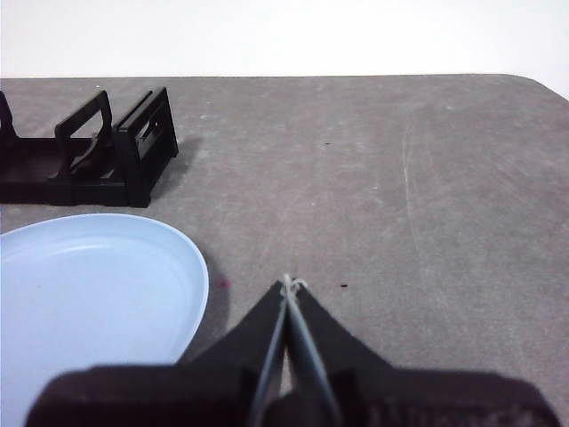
Prompt: Quick one: lateral offset from the jaws to the blue plate at (88, 297)? (Unit: meters)
Response: Left 0.143 meters.

Prompt: In the approach direction, what's the distance between the fingertips and the blue plate at (88, 297)? (Unit: meters)
Response: 0.128 meters.

Prompt: How far above or below the gripper's pointing line does the blue plate at (88, 297) sit in the in-hand camera? (Unit: meters)
Response: Down 0.087 meters.

